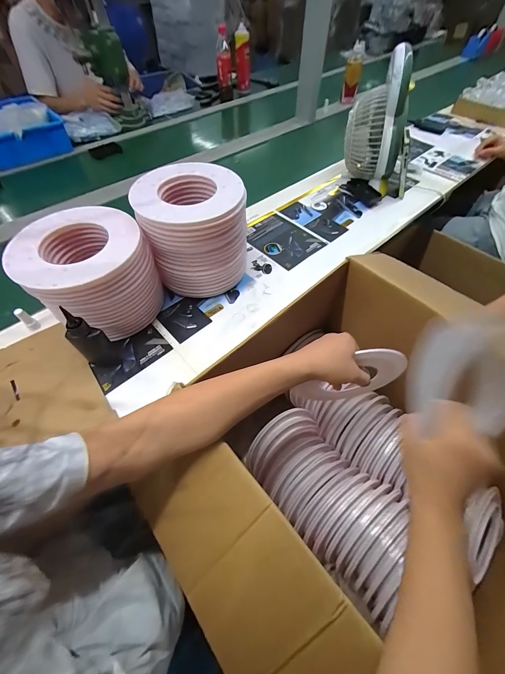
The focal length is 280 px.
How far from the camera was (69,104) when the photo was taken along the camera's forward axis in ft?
3.971

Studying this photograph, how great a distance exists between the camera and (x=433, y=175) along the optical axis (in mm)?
813

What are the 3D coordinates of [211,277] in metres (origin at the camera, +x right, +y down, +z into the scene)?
(-0.083, -0.119, 0.552)

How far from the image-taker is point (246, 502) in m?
0.361

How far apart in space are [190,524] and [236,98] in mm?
1565

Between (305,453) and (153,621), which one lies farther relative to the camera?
(305,453)

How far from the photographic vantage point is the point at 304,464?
1.879 ft

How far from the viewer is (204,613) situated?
372 millimetres

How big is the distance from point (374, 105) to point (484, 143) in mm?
484

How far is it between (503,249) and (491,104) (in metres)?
0.520

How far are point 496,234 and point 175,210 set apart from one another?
1.037m

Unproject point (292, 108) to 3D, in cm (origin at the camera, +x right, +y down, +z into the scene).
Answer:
(18.1, -102.4, 123.8)

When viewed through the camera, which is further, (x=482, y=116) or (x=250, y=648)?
(x=482, y=116)

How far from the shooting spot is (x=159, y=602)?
0.413 meters

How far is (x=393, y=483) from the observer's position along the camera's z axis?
559 mm

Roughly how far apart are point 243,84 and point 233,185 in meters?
1.052

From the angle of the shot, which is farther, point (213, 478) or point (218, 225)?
point (218, 225)

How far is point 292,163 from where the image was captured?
1125 millimetres

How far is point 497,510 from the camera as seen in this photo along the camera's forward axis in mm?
535

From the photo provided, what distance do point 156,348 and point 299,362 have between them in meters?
0.283

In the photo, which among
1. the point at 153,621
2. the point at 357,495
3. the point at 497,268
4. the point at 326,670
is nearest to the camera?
the point at 326,670

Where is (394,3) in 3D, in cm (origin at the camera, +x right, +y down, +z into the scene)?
(68.1, -159.9, 132.5)

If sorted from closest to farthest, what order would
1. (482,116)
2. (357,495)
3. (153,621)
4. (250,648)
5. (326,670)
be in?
(326,670)
(250,648)
(153,621)
(357,495)
(482,116)
